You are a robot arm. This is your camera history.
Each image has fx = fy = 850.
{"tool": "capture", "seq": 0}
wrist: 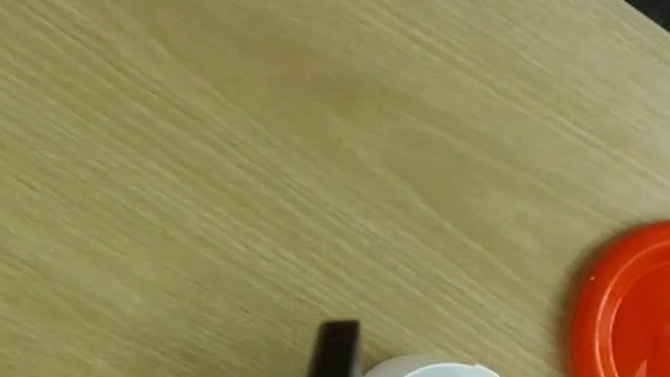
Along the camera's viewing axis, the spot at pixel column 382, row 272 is forty-three centimetres out.
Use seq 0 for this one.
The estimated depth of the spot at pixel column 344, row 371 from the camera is fourteen centimetres.
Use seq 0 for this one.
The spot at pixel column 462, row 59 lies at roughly forty-five centimetres from the camera.
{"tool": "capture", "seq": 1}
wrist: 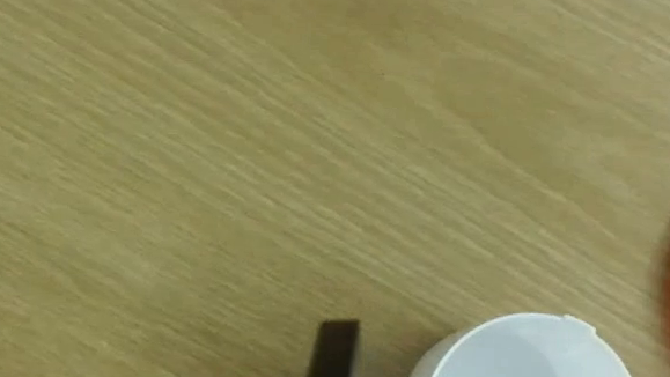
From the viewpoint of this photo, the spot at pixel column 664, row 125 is thirty-six centimetres away.
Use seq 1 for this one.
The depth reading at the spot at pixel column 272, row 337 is thirty-four centimetres.
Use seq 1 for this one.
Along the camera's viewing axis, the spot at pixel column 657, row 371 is thirty-four centimetres out.
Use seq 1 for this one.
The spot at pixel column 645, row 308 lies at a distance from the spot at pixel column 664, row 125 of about eight centimetres.
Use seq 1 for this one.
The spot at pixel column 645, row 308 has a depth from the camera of thirty-five centimetres.
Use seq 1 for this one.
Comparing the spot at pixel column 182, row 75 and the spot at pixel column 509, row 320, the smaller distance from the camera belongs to the spot at pixel column 509, row 320.
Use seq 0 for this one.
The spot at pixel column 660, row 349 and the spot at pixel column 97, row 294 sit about twenty-nine centimetres from each other.
